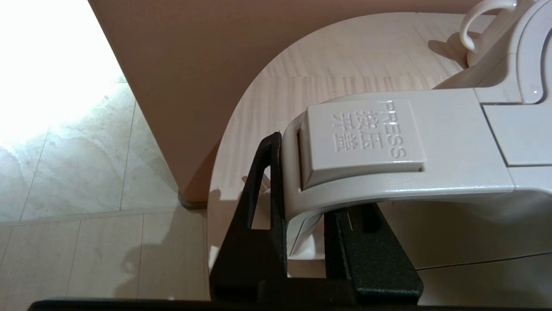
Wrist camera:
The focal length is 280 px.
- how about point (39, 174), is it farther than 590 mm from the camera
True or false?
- true
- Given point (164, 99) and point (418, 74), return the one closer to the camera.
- point (418, 74)
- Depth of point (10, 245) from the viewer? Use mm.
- 882 mm
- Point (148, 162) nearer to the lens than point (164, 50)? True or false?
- false
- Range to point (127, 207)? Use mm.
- 972 mm
